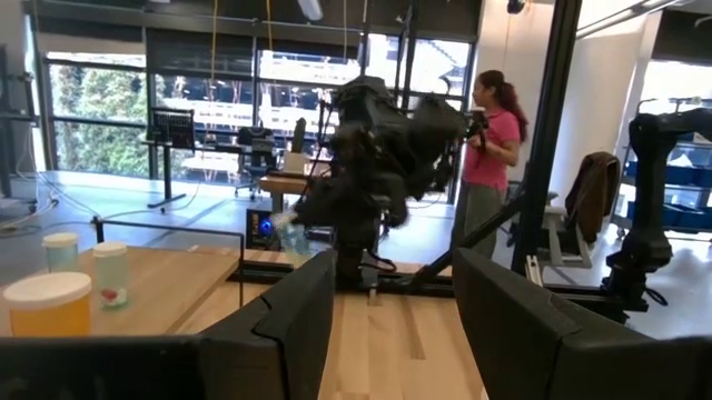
Prompt: Is the white cap near (48, 290) to your left, gripper-wise? (Y/N)
Response: Y

Prompt: Is the bottle near (109, 250) to your left, gripper-wise? (Y/N)
Response: Y

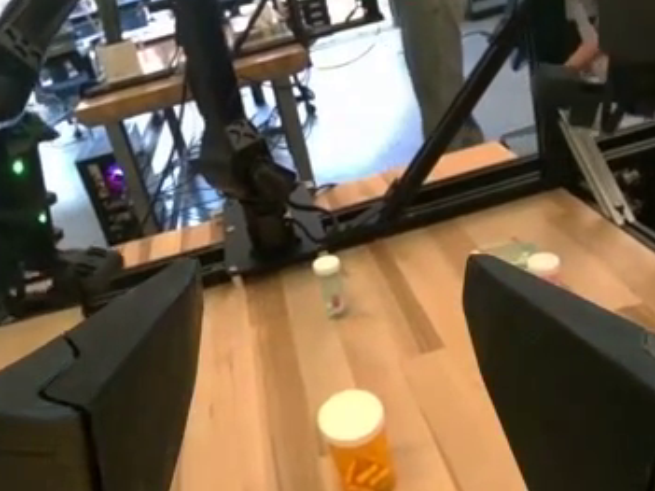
Prompt: Is the orange bottle near (351, 419) to your left, gripper-wise? (Y/N)
Response: N

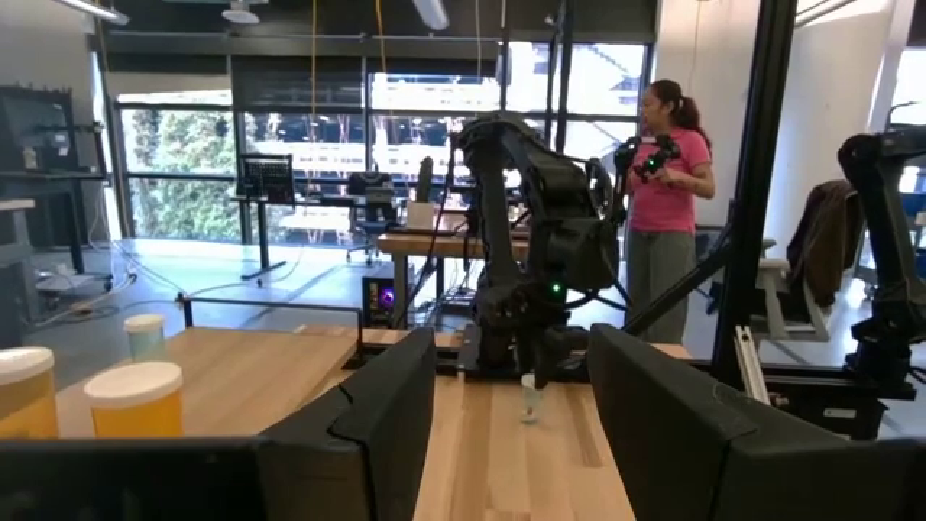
Prompt: Is the white cap near (133, 384) to your left, gripper-wise? (Y/N)
Response: Y

